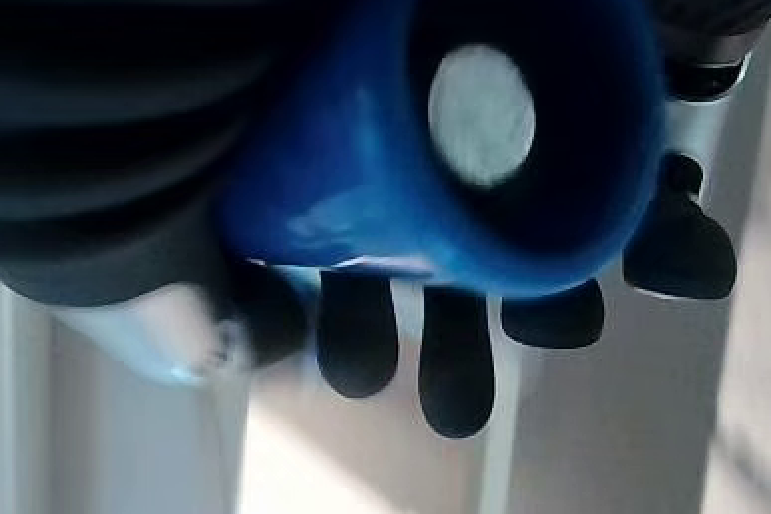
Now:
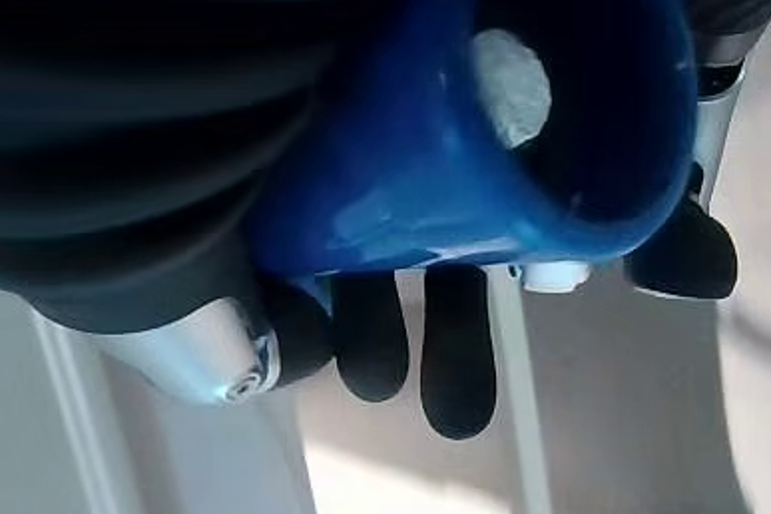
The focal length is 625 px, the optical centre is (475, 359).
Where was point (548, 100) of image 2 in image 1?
moved
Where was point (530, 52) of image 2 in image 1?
moved
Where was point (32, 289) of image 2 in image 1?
on the gripper
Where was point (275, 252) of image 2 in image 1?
on the gripper
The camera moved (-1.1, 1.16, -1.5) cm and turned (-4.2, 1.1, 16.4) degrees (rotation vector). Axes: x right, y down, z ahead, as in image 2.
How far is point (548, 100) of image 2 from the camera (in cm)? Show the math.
Same point in image 1: it moved, so can't triangulate
Depth by eye ≈ 7.3 cm
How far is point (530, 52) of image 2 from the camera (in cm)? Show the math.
Same point in image 1: it moved, so can't triangulate
Depth by eye ≈ 7.0 cm
